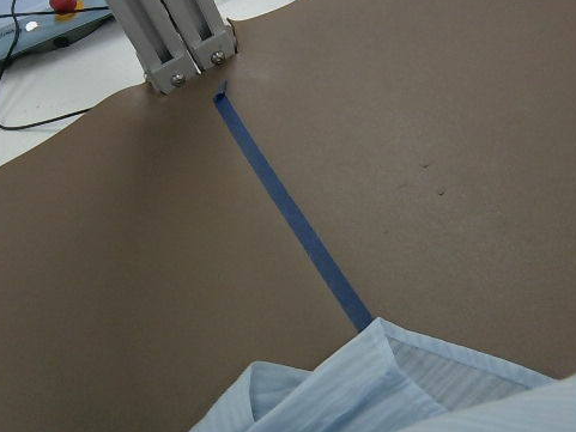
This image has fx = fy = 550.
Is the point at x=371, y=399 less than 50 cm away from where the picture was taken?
Yep
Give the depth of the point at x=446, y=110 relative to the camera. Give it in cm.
33.0 cm
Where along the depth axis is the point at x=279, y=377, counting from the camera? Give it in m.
0.267 m
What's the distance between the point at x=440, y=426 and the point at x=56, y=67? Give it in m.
0.618 m
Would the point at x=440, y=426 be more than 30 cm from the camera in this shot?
Nope
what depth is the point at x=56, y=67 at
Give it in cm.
65.7 cm
